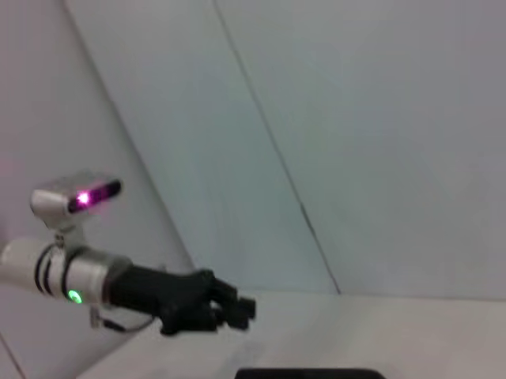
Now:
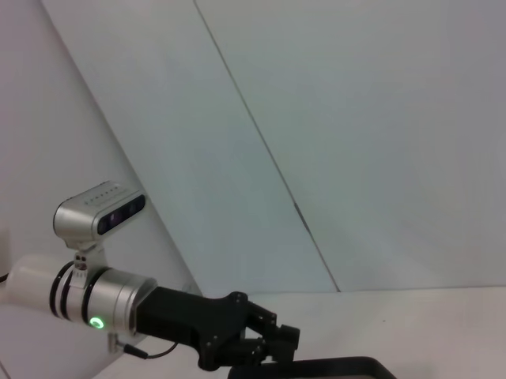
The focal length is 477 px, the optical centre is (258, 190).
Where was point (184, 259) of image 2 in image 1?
[188, 250]
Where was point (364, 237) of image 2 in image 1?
[368, 241]
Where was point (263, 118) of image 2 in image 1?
[275, 121]
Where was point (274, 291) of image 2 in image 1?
[276, 287]
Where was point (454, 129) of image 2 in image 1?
[462, 146]
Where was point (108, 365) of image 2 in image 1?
[111, 350]
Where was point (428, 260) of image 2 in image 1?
[429, 267]
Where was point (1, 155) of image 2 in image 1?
[12, 142]
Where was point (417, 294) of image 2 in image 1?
[416, 299]
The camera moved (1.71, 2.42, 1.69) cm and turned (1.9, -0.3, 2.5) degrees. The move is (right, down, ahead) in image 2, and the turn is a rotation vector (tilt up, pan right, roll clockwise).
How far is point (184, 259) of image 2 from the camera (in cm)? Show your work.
In image 1: (188, 250)
Lens distortion: small
Without the rotation = (188, 250) rotated by (-1.9, 0.3, -2.5) degrees = (193, 269)
Parallax in y = 269 - 259 = 10 px
Pixels from centre = 269 - 190 = 79 px
Depth = (focal length * move down - pixels from centre * move ahead) / parallax = (477 * 2.42 - 79 * 1.69) / 10 = (1154.34 - 133.51) / 10 = 1020.83 / 10 = 102.1 cm
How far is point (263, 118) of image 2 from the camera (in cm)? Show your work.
In image 1: (275, 121)
Lens distortion: small
Without the rotation = (275, 121) rotated by (-1.9, 0.3, -2.5) degrees = (275, 136)
Parallax in y = 136 - 118 = 18 px
Pixels from centre = 136 - 190 = -54 px
Depth = (focal length * move down - pixels from centre * move ahead) / parallax = (477 * 2.42 - (-54) * 1.69) / 18 = (1154.34 - (-91.26)) / 18 = 1245.6 / 18 = 69.2 cm
